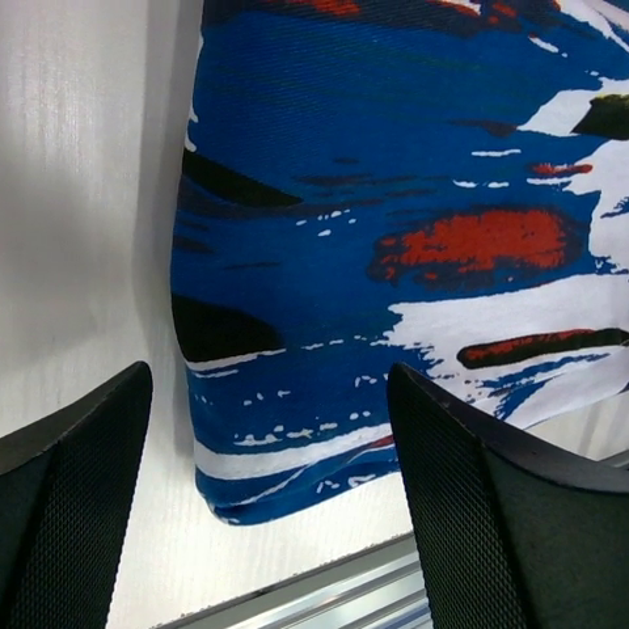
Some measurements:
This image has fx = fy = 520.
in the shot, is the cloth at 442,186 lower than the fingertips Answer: no
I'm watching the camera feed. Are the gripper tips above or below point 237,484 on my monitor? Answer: above
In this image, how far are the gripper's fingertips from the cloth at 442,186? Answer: 3.9 inches
